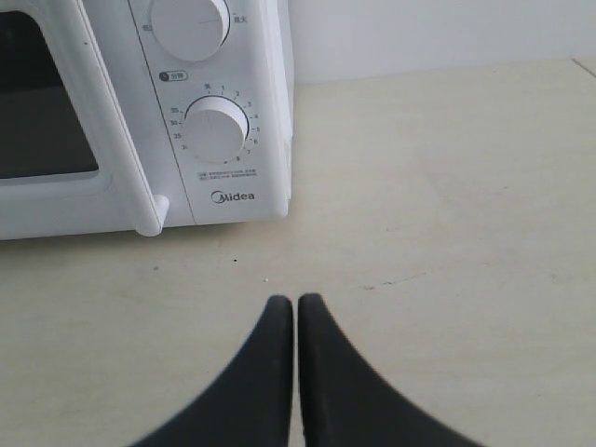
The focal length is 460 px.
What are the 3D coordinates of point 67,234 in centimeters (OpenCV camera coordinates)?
(-20.2, 2.6, 40.8)

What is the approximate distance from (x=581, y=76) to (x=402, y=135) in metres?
0.279

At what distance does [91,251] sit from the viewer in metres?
0.417

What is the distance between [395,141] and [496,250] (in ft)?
0.642

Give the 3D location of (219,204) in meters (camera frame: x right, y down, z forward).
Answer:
(-0.064, -0.001, 0.383)

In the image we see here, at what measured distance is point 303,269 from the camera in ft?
1.226

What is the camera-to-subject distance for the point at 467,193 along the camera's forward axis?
1.428ft

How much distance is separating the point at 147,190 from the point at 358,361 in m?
0.292

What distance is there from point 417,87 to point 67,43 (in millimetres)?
479

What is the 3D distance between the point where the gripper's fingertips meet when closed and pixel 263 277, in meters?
0.254

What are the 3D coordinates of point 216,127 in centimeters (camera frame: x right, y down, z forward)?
(-5.6, -5.5, 32.4)

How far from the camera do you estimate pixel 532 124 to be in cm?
52.4

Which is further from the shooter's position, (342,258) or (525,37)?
(525,37)

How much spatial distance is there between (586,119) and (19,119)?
564mm

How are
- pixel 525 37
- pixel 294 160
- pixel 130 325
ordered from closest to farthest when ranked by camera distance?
pixel 130 325
pixel 294 160
pixel 525 37

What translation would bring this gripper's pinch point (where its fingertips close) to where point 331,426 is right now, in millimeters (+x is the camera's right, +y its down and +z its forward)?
(5, -2, -58)

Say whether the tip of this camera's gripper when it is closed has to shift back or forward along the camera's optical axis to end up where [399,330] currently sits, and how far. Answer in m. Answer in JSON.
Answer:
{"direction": "forward", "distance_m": 0.199}

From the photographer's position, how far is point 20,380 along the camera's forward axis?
0.315 meters

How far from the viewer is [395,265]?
0.368 meters

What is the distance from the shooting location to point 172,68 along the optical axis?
311mm

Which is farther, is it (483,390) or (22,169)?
(22,169)

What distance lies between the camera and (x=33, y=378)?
316 mm

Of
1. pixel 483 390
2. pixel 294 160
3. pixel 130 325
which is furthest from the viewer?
pixel 294 160

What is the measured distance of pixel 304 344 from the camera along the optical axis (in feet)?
0.300

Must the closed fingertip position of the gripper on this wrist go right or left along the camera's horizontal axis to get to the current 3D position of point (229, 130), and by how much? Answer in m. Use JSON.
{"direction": "left", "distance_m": 0.047}

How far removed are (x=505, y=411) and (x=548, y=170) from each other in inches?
10.60

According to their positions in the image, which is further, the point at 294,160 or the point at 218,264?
the point at 294,160
